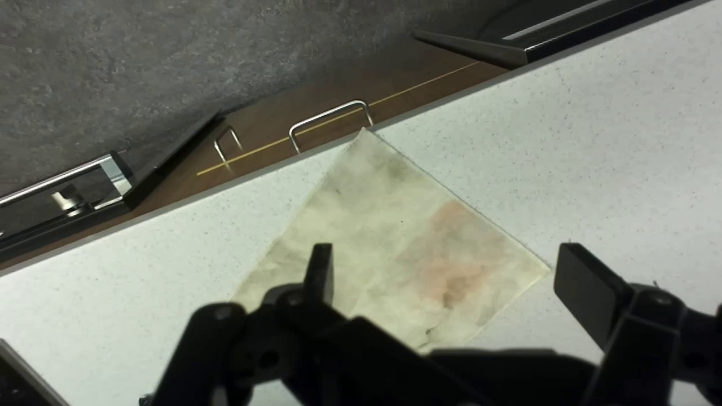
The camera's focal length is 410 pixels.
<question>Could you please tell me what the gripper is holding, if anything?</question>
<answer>The gripper does not appear to be holding anything.</answer>
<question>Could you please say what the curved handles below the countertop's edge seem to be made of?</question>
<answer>Shiny metal</answer>
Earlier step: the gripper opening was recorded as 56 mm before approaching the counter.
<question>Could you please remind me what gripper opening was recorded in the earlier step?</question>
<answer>The recorded gripper opening was 56 mm.</answer>
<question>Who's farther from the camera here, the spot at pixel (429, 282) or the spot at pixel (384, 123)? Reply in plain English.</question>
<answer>The spot at pixel (429, 282), it's more distant.</answer>
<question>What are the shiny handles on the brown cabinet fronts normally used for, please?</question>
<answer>Pulling drawers or cabinets open</answer>
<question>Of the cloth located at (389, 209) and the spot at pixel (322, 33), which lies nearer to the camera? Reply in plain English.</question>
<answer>It's the cloth located at (389, 209).</answer>
